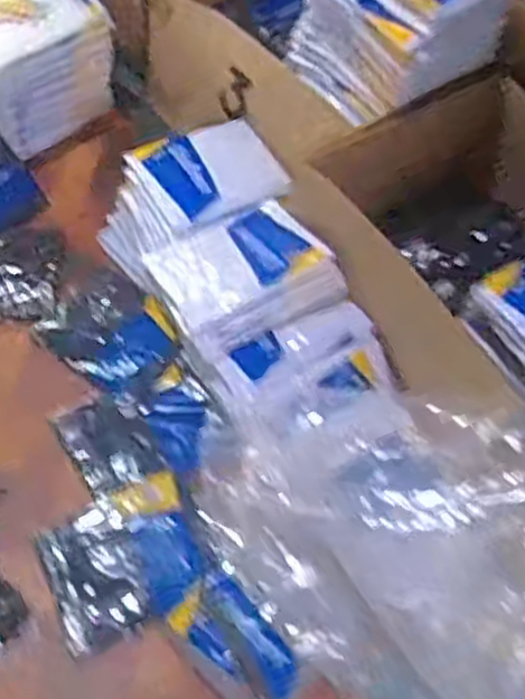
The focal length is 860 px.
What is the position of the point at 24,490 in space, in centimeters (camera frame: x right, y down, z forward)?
(-44.4, 26.3, 156.8)

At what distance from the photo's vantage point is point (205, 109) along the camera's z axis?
199.5 cm

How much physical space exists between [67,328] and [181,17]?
735mm

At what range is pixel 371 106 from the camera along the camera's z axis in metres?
1.731

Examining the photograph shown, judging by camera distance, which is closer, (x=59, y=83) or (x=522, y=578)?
(x=522, y=578)

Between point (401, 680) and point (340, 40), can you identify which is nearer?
point (401, 680)

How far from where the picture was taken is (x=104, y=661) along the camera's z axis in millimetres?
1446

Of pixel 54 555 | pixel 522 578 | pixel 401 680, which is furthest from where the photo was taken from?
pixel 54 555

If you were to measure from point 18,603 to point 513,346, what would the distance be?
93.7 cm

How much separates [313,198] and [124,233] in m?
0.423

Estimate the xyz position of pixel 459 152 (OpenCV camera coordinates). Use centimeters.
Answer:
(39.8, -40.4, 181.2)

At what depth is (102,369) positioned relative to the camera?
1.680 meters

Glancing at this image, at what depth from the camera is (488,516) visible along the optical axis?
4.032 feet

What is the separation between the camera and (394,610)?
1322 mm

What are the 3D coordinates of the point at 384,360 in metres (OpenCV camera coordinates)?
(0.214, 0.019, 1.579)

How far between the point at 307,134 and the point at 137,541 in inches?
35.67

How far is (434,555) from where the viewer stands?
50.42 inches

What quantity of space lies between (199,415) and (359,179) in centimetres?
61.4

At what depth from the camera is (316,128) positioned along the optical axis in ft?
5.922

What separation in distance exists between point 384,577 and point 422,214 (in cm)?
80.2

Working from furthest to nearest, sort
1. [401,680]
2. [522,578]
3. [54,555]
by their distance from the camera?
[54,555], [401,680], [522,578]

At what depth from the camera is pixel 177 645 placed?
4.763ft

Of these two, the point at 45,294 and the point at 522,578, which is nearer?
the point at 522,578
